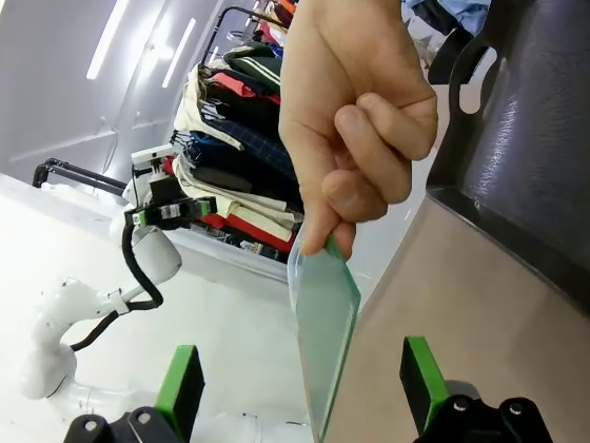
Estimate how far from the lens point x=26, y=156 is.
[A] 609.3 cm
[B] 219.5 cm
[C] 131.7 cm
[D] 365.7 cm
[B]

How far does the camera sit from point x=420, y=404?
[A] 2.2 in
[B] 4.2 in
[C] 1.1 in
[B]

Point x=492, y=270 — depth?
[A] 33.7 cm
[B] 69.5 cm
[A]

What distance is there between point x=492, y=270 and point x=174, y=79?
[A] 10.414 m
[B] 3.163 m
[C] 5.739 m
[C]

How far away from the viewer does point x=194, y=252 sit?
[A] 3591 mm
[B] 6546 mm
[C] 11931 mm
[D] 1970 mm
[D]

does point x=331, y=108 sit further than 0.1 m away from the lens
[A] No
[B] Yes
[B]

